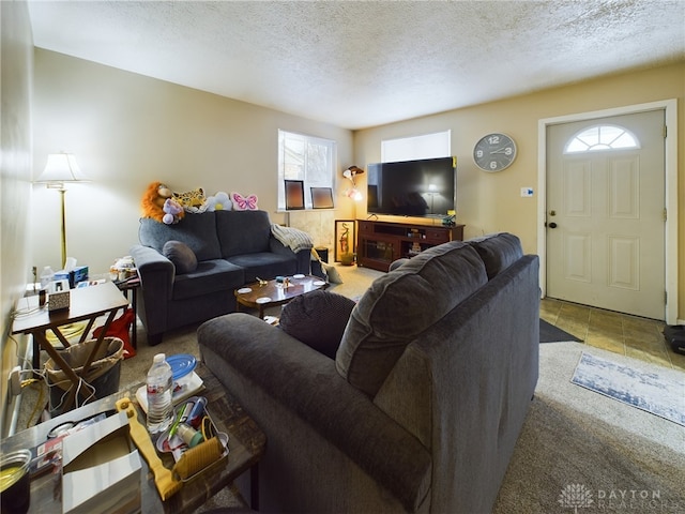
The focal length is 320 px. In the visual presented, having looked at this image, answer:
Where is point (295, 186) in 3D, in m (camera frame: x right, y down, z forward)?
(-0.71, -1.06, 4.79)

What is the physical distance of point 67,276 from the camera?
7.14ft

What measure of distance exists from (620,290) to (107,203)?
5.27 metres

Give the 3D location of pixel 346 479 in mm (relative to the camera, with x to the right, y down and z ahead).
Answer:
(9, 530, 754)

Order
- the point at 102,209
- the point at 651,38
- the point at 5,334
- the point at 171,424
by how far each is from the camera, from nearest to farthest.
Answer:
the point at 171,424
the point at 5,334
the point at 651,38
the point at 102,209

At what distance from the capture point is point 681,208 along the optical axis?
2908 millimetres

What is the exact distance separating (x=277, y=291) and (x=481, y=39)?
2.56m

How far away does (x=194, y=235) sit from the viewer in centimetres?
331

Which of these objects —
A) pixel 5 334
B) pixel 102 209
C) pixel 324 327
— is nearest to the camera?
pixel 324 327

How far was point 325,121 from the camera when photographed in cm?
498

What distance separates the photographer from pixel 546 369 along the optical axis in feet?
7.19

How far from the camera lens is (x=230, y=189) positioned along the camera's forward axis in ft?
13.3

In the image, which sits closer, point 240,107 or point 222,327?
point 222,327

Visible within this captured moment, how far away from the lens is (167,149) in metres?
3.45

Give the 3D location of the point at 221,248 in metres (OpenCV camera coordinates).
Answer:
(-1.36, -0.09, 3.53)

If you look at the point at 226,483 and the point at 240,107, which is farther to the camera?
the point at 240,107

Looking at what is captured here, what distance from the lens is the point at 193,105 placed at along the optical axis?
3.61 metres

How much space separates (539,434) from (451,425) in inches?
48.0

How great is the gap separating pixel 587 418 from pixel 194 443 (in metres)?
1.96

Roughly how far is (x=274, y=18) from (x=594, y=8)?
216 centimetres

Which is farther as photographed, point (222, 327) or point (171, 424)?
point (222, 327)

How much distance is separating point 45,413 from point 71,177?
1829 mm

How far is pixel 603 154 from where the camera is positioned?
326 cm
